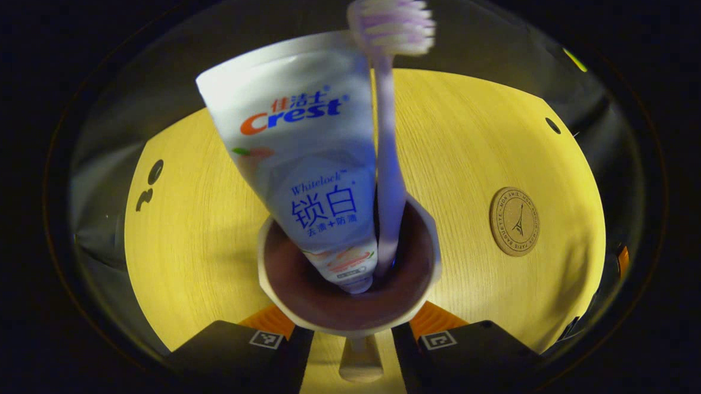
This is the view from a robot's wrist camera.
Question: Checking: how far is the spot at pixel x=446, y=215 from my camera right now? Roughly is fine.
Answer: Approximately 6in.

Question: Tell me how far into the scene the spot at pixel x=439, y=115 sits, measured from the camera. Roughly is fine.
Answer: Approximately 8in.

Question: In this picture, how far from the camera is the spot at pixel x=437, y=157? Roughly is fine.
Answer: Approximately 7in.

